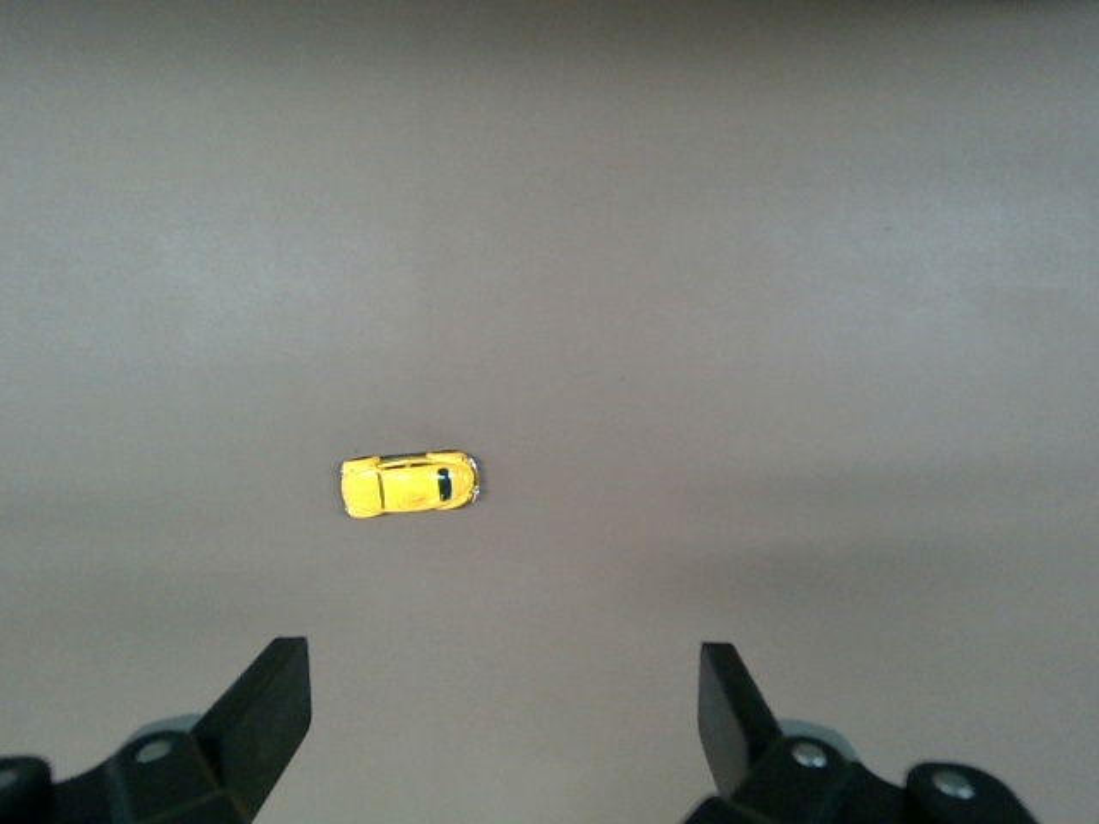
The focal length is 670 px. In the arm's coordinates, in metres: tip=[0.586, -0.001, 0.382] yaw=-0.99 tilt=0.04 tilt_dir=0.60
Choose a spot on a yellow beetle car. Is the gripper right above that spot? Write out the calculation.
Yellow beetle car: at (421, 481)
Where the gripper would land: (536, 452)
Offset right in the picture ≈ -0.088 m
Offset up in the picture ≈ -0.017 m
Picture right, in the arm's axes = (cos(yaw), sin(yaw)) = (cos(-0.99), sin(-0.99)) = (0.549, -0.836)
Picture up, in the arm's axes = (-sin(yaw), cos(yaw)) = (0.836, 0.549)
Move = offset right · picture right + offset up · picture up = -0.088 · (0.549, -0.836) + (-0.017) · (0.836, 0.549) = (-0.063, 0.064) m
Goal = tip + move = (0.586, -0.001) + (-0.063, 0.064) = (0.523, 0.063) m
Length of the move = √((-0.063)² + 0.064²) = 0.090 m
Lined up (within 0.02 m)? 0.090 ≥ 0.02, so no
